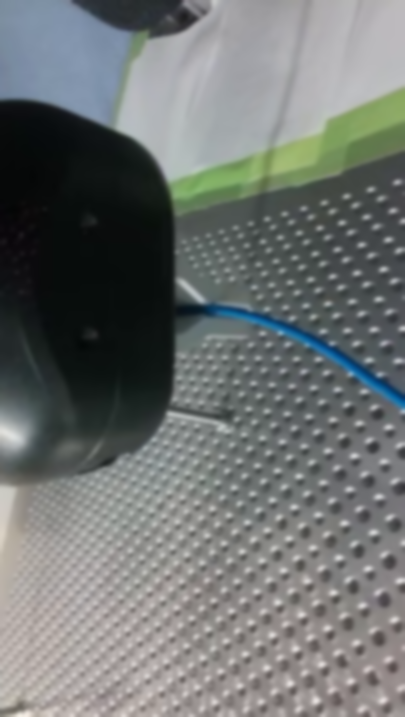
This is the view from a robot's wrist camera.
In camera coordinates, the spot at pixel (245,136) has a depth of 0.496 m.
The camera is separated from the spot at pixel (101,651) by 0.476 m.
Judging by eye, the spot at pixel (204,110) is 0.579 m from the camera.
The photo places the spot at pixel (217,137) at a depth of 0.536 m.
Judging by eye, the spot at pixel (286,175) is 0.429 m from the camera.
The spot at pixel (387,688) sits 0.269 m from the camera.
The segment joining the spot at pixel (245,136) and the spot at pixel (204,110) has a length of 0.112 m.
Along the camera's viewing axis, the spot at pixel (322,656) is 0.302 m out.
